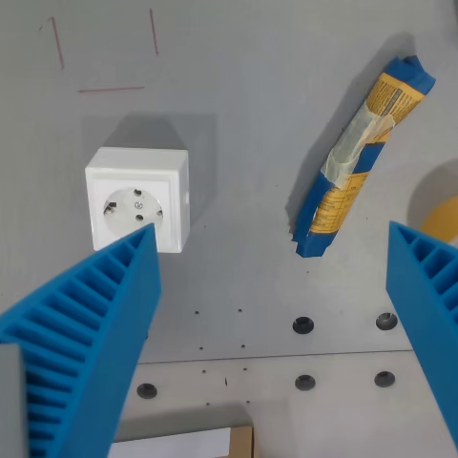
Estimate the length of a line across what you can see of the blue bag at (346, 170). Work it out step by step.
Real size ≈ 15.7 cm
Edges: (295, 250), (418, 61)
Size in the image = sqrt((418 - 295)^2 + (250 - 61)^2) = 225 px
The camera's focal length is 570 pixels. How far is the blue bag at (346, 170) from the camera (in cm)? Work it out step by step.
Distance from the camera = focal length * real size / size in the image = 570 * 15.7 / 225 = 39.8 cm
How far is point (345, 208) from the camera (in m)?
0.42
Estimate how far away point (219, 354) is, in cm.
50.3
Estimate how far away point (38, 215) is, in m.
0.45
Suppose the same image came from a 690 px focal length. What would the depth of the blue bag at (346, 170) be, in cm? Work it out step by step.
Distance from the camera = focal length * real size / size in the image = 690 * 15.7 / 225 = 48.1 cm
